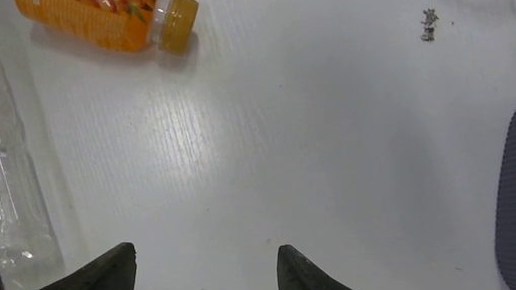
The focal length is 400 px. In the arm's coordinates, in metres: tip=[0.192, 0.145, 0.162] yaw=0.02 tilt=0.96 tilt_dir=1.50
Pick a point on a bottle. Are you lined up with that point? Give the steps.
Bottle: at (113, 5)
Spot straight below the gripper: (188, 244)
Offset right in the picture ~ -0.051 m
Offset up in the picture ~ 0.154 m
Picture right, in the arm's axes = (cos(yaw), sin(yaw)) = (cos(0.02), sin(0.02)) = (1.000, 0.020)
Picture up, in the arm's axes = (-sin(yaw), cos(yaw)) = (-0.020, 1.000)
Move = offset right * picture right + offset up * picture up = -0.051 * (1.000, 0.020) + 0.154 * (-0.020, 1.000) = (-0.054, 0.153) m
New position = tip + move = (0.192, 0.145) + (-0.054, 0.153) = (0.138, 0.298) m
Distance to move = sqrt((-0.054)**2 + 0.153**2) = 0.162 m
Lined up (within 0.02 m)? 0.162 >= 0.02, so no
